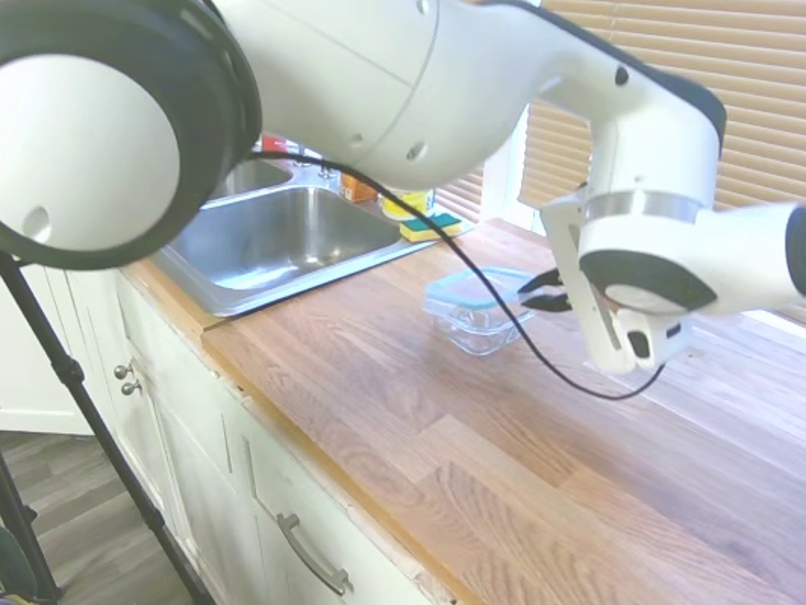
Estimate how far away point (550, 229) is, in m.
0.643
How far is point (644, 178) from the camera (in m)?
0.433
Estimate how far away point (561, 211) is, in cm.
62.0
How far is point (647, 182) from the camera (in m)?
0.432
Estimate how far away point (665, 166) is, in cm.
43.3
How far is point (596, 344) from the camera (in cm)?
64.0
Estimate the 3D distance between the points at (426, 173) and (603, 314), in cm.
37.2
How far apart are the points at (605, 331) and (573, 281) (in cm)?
6.1
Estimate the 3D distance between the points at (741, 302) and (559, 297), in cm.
22.2
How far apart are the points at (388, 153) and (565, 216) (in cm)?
36.3
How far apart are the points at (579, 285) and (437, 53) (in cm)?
40.7
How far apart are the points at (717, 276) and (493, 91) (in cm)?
25.0
